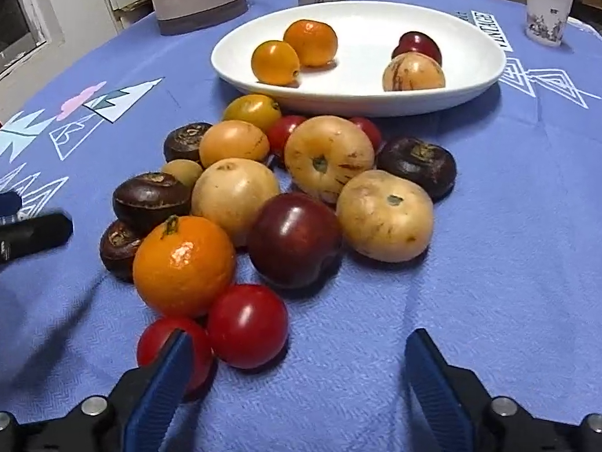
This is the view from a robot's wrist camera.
Operator: A vertical partition drawn in the image halfway between the red tomato near <247, 322> and the paper cup splits the picture in two. Which part holds the red tomato near <247, 322>: right or left?
(A) right (B) left
Robot: (B) left
Operator: Tap the paper cup on its side farthest from the red tomato near <247, 322>. Does it scoot left or right as the camera sees it?
(A) right (B) left
Robot: (B) left
Operator: Trimming the image upward from its lower edge, which of the red tomato near <247, 322> or the paper cup is the first to be trimmed off?
(A) the paper cup (B) the red tomato
Robot: (B) the red tomato
Operator: Moving your eyes downward from the top of the picture, which do you hit first: the paper cup or the red tomato near <247, 322>?
(A) the paper cup (B) the red tomato
Robot: (A) the paper cup
Operator: Would the red tomato near <247, 322> lead if the paper cup and the red tomato near <247, 322> got reeled in toward the camera together?
(A) no (B) yes
Robot: (B) yes
